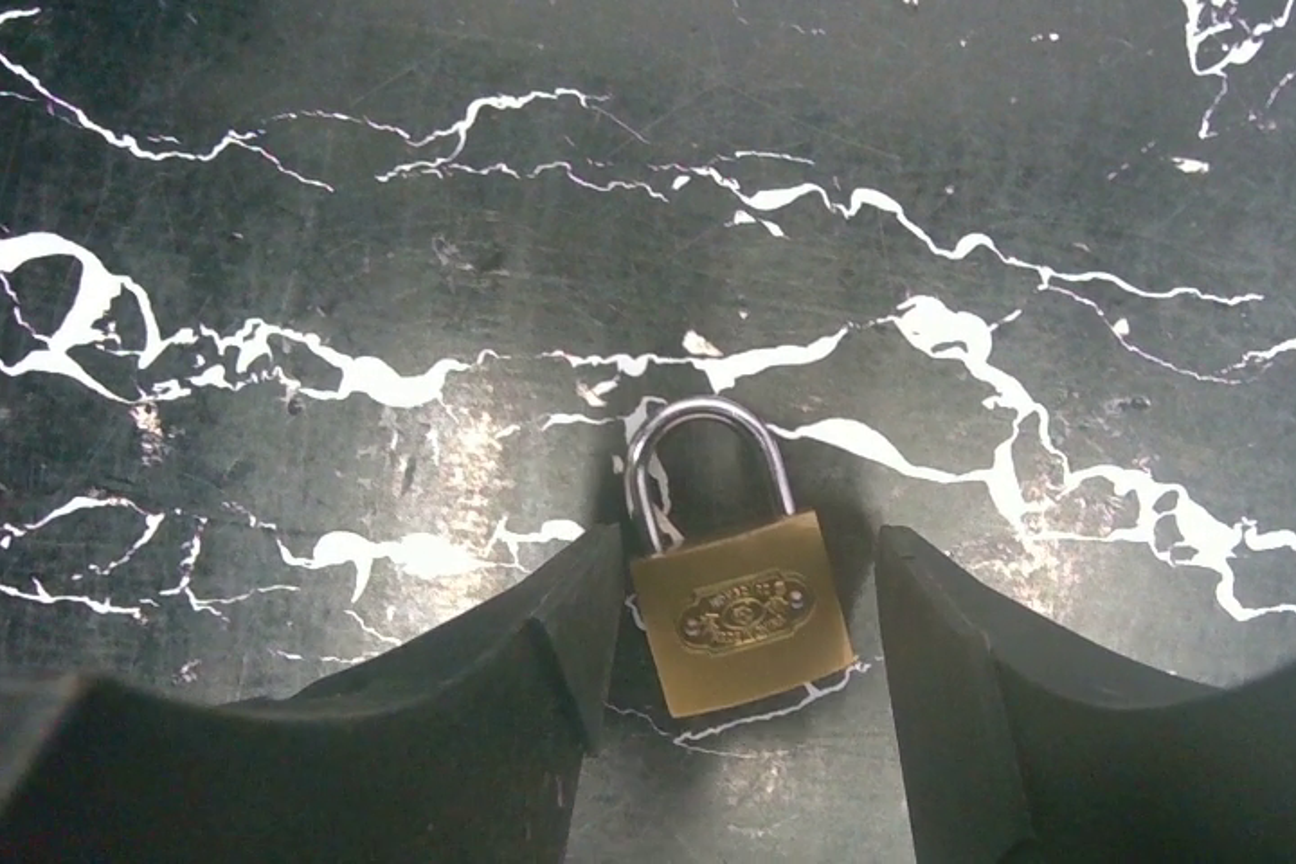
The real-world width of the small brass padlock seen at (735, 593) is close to 3.6 centimetres.
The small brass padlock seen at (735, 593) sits 14.6 centimetres from the camera.
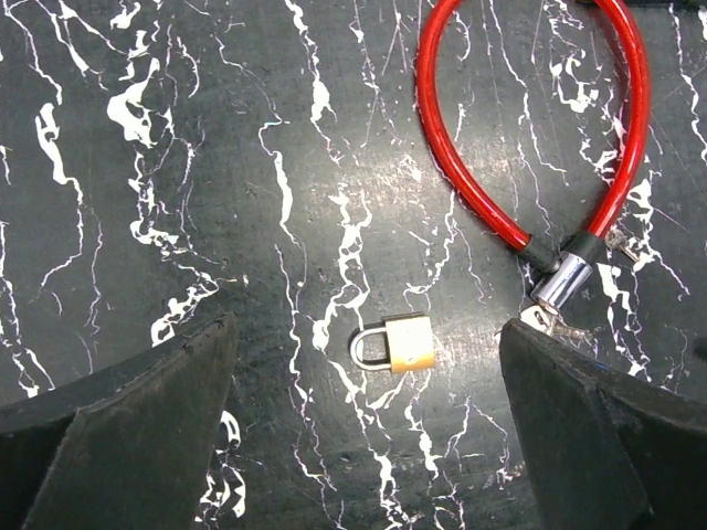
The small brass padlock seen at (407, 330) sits 33.1 centimetres from the camera.
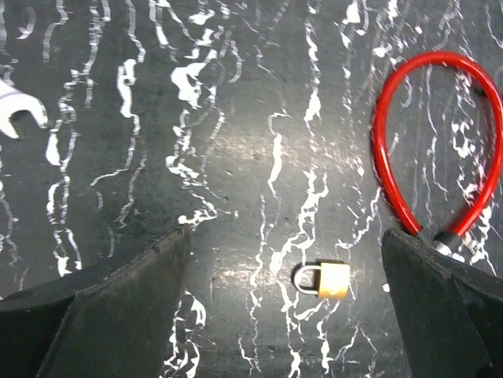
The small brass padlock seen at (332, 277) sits 35.0 centimetres from the camera.
